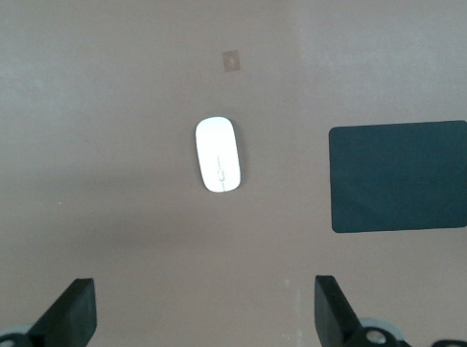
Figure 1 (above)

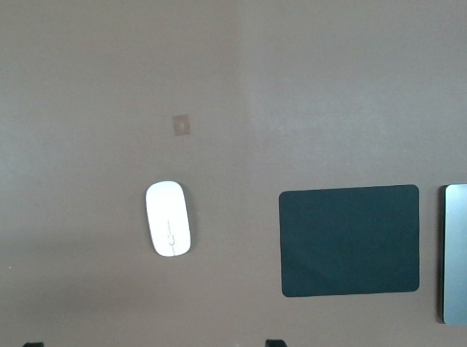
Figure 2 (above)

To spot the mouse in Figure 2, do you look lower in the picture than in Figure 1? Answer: yes
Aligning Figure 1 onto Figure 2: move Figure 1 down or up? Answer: down
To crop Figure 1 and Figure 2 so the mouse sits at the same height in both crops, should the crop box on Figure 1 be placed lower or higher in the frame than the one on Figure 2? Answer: higher
